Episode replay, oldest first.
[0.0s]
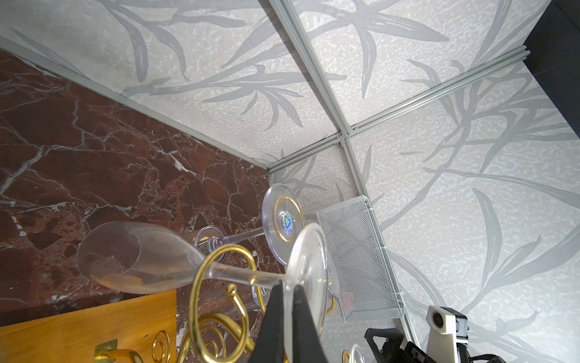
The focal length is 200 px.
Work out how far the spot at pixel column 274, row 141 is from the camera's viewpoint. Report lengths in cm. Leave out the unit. 81.7
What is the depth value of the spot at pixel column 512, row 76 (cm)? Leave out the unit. 64.4
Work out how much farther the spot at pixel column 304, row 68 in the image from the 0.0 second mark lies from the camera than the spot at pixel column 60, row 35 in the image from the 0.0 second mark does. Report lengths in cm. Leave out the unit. 18.3
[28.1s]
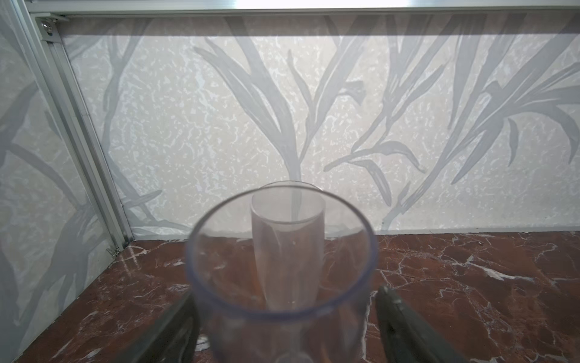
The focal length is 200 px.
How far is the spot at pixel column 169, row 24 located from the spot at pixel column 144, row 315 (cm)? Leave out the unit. 41.3
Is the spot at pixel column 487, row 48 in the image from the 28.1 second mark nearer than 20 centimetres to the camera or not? no
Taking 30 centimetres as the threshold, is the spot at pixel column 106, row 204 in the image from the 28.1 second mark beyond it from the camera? yes
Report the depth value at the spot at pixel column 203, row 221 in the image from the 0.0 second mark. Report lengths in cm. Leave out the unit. 53.3
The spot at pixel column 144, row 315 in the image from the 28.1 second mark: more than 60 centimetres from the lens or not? no
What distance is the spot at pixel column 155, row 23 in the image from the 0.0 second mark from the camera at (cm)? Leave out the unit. 36.3
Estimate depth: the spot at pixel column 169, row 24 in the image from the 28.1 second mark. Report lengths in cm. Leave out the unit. 32.4
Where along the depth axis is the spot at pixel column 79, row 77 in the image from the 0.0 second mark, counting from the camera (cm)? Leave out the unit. 39.2
